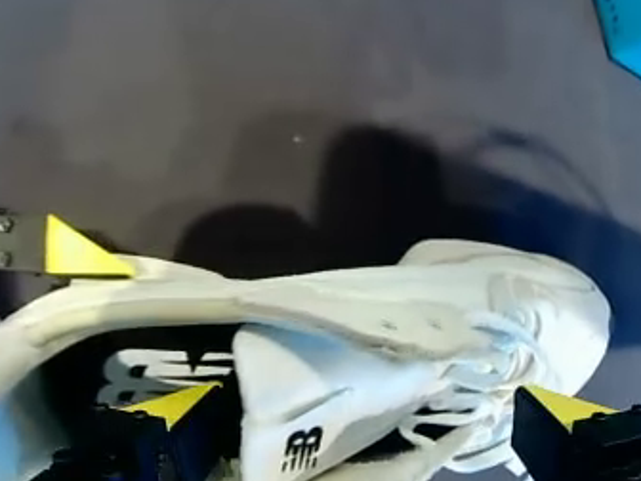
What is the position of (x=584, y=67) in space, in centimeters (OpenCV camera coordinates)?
(21.5, -14.7, 25.8)

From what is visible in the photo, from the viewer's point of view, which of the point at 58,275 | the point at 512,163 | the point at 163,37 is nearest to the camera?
the point at 58,275

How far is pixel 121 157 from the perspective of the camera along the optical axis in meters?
0.18

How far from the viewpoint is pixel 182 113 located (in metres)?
0.18

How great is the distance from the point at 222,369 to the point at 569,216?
0.785 feet

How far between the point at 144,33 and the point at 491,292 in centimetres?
21.2

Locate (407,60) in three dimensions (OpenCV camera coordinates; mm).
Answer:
(49, -107, 217)

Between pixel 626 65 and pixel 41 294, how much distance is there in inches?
18.80

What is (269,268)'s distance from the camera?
191 mm

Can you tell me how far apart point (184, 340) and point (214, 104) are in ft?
0.38

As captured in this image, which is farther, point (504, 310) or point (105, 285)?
point (504, 310)

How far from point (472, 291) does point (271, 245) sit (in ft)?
0.32

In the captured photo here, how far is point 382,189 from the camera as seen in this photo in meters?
0.21

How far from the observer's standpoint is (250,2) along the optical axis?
0.20 metres

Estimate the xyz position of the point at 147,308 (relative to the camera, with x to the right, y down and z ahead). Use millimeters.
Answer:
(-48, 18, 103)

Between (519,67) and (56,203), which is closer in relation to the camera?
(56,203)

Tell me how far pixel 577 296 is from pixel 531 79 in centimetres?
16.6

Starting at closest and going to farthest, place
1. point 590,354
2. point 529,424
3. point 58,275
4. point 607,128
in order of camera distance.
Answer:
point 529,424 → point 58,275 → point 590,354 → point 607,128

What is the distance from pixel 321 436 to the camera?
3.69 inches

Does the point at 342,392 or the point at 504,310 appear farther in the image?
the point at 504,310

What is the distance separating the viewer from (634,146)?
26.9 centimetres

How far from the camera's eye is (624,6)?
0.24 m

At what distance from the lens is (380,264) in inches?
8.04
